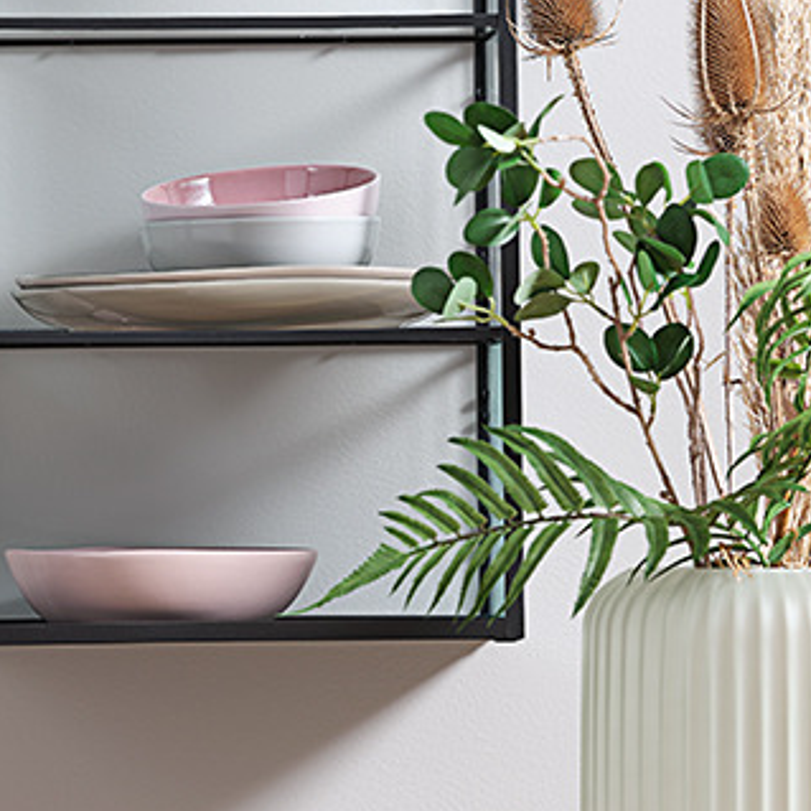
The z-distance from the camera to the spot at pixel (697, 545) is 1.64 m.
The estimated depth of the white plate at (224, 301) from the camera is 1.72 m.
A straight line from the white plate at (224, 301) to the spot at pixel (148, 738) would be 0.25 m long.
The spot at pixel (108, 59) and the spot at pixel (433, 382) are 0.23 m apart.
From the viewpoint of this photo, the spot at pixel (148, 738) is 1.85 m away.
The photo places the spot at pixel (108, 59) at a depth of 1.83 m.
